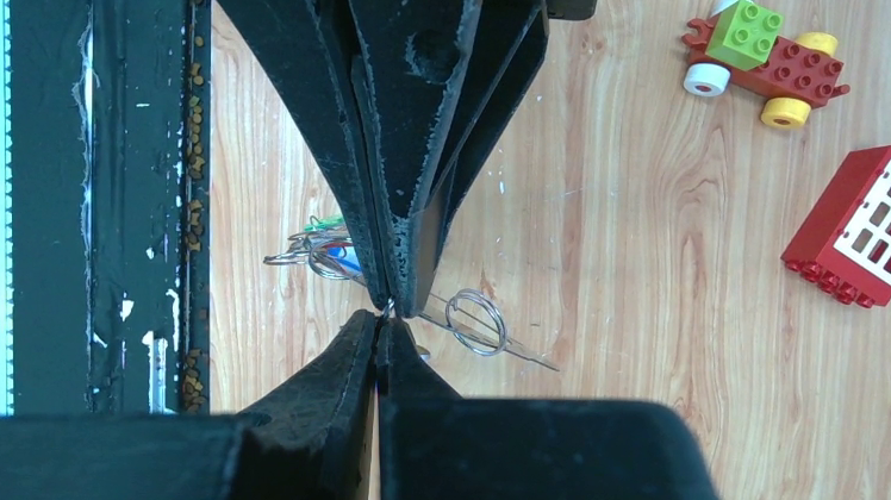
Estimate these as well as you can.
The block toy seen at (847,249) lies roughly 38.4 cm from the fingertips.
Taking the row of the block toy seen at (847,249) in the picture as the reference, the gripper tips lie below it.
